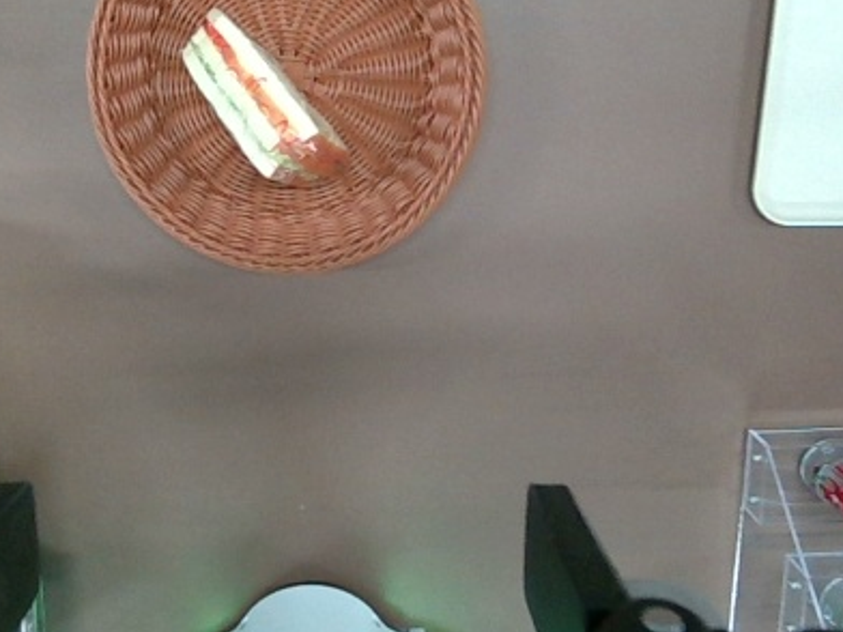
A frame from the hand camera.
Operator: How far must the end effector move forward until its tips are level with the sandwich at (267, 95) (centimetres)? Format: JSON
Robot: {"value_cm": 42.2}
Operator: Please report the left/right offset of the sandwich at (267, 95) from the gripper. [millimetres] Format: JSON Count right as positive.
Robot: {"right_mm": -41}
